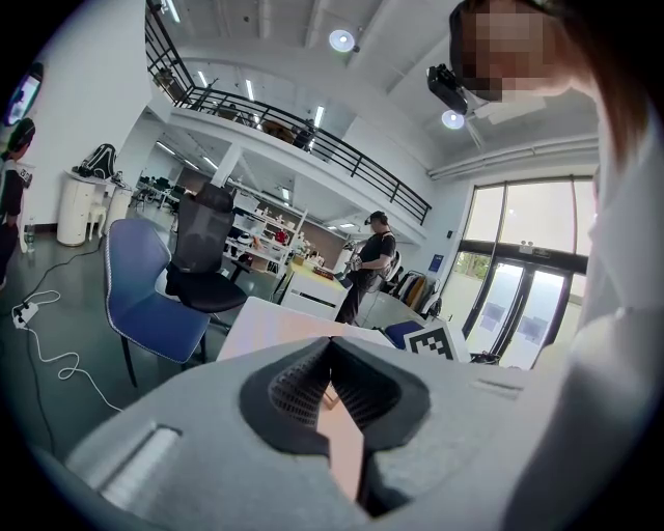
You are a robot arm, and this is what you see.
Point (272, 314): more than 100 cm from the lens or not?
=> nope
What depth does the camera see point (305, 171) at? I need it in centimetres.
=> 310.8 cm
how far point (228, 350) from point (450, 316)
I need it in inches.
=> 158.1 in
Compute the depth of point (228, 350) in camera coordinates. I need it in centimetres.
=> 29.5 cm
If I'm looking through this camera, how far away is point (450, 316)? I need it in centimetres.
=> 288.1 cm
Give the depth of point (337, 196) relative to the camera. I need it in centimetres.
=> 373.6 cm
